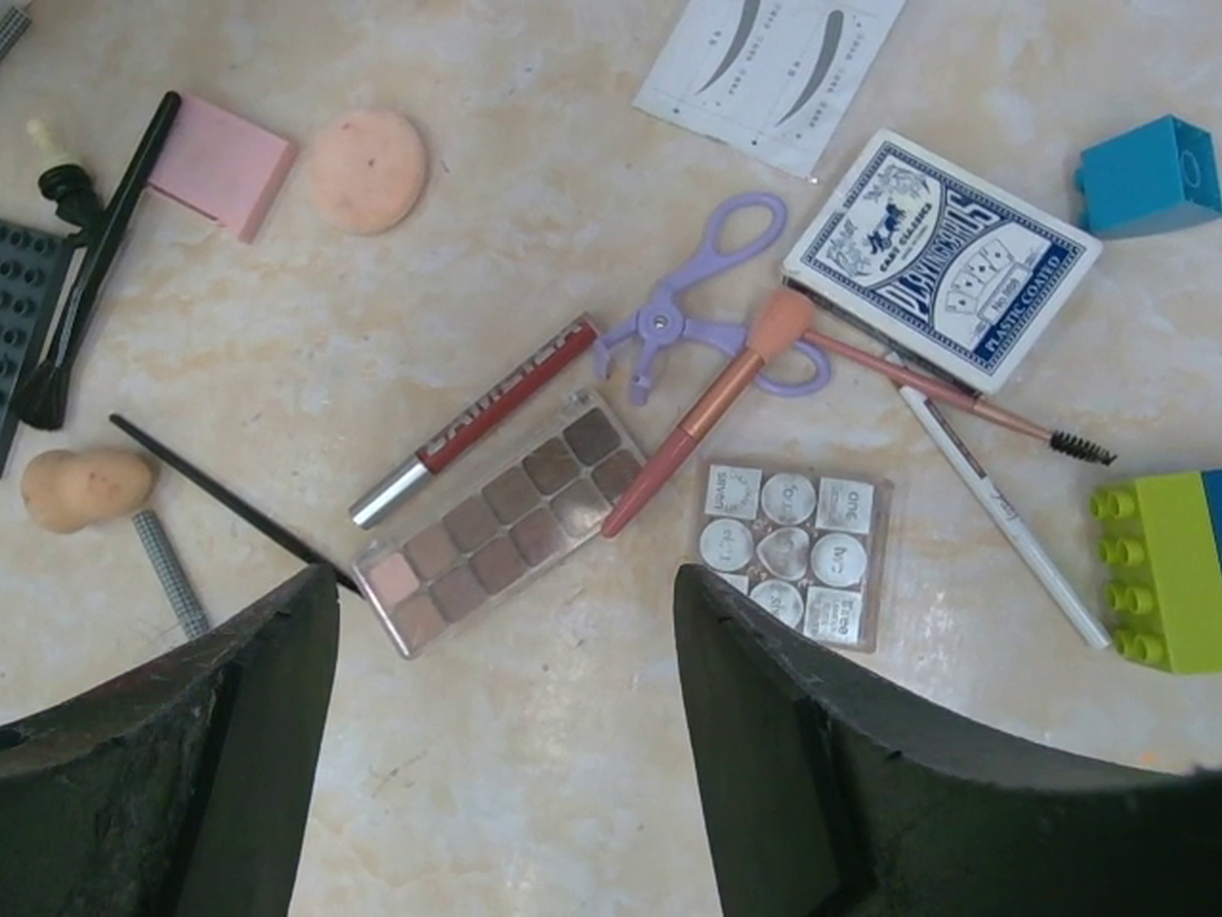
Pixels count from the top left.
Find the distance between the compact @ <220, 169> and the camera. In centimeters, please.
39.0cm.
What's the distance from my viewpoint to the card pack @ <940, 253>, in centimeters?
30.1cm.
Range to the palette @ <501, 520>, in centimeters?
34.6cm.
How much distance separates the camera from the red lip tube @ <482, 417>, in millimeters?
345mm.
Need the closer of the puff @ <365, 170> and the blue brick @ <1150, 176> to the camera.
The blue brick.
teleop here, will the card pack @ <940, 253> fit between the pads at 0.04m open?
No.
